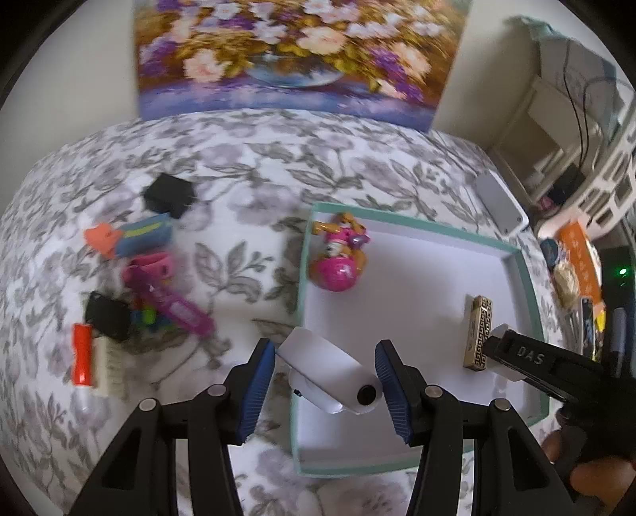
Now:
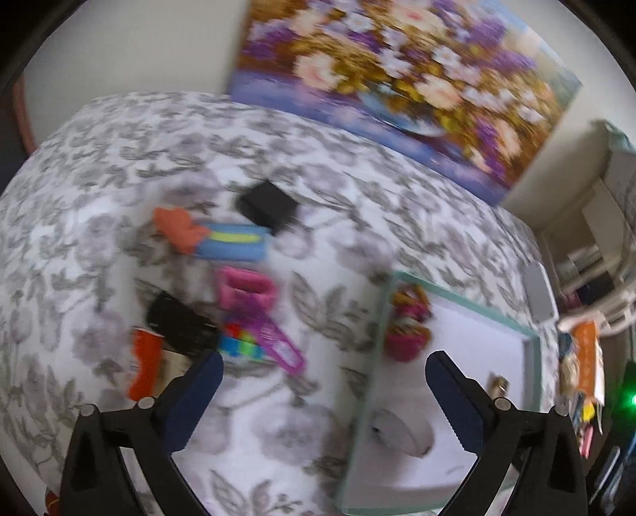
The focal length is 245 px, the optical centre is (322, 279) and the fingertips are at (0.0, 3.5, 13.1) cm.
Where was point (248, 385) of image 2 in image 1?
[168, 356]
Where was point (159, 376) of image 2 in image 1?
[91, 361]
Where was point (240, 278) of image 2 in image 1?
[142, 260]
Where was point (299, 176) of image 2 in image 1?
[198, 160]
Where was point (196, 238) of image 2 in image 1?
[113, 241]
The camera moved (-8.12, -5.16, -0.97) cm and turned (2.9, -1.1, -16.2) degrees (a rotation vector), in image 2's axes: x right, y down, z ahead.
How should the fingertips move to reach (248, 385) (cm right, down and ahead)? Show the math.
Match in image 1: (168, 356)
Lens distortion: too large to triangulate
Depth ≈ 18.1 cm
Right of the camera ≈ -6.1 cm
Down from the camera ≈ 8.7 cm
From the fingertips = (right, down, depth) - fingertips = (-6.1, 8.7, 18.1) - (0.0, 3.5, 13.1) = (-6.1, 5.2, 5.0) cm
Is that point where the fingertips would close? no
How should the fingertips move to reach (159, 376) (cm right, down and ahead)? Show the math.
Match in image 1: (91, 361)
Lens distortion: too large to triangulate
Depth ≈ 13.7 cm
Right of the camera ≈ -11.7 cm
Down from the camera ≈ 6.9 cm
From the fingertips = (right, down, depth) - fingertips = (-11.7, 6.9, 13.7) - (0.0, 3.5, 13.1) = (-11.7, 3.4, 0.6) cm
Is that point where the fingertips would close? no
